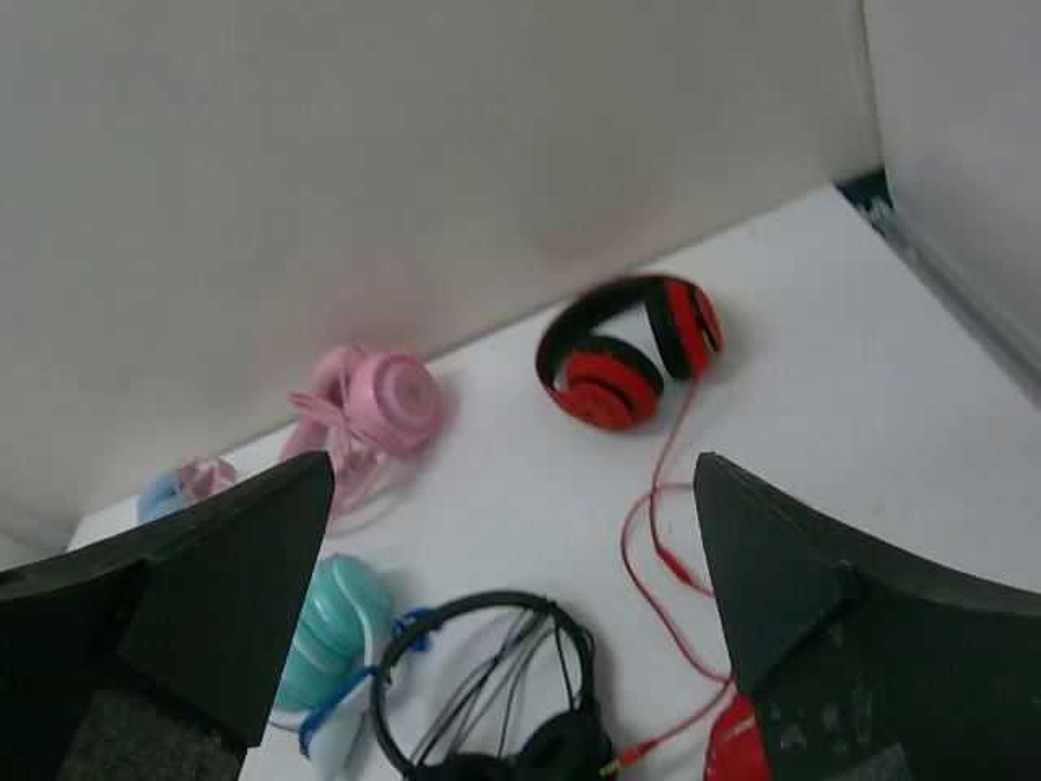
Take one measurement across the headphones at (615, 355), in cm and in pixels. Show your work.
Real span ~ 15.9 cm
Edge pixels: (558, 403), (699, 288)
Span in the image = sqrt((699 - 558)**2 + (403 - 288)**2) = 182 px
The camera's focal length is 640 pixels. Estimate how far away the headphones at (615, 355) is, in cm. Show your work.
Distance = focal length * real span / span in the image = 640 * 15.9 / 182 = 55.9 cm
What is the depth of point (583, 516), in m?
0.547
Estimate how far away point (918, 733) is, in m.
0.066
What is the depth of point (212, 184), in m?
0.601
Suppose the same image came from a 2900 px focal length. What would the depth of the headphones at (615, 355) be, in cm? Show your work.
Distance = focal length * real span / span in the image = 2900 * 15.9 / 182 = 253.4 cm
